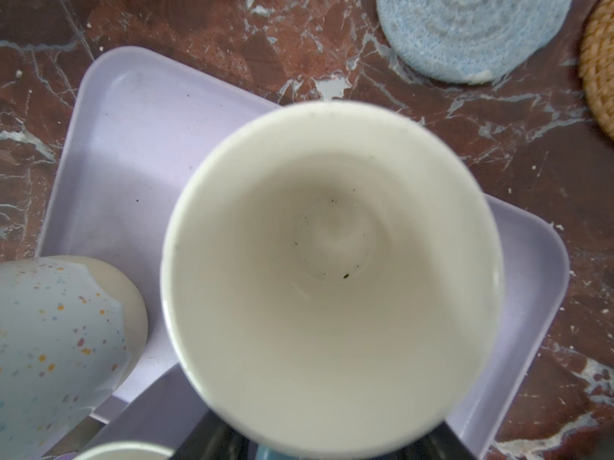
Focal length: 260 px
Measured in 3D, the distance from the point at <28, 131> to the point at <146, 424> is 20 centimeters.
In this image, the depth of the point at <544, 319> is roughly 15 centimeters.
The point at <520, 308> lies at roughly 16 centimeters from the camera.
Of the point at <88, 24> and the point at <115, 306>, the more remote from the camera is the point at <88, 24>.
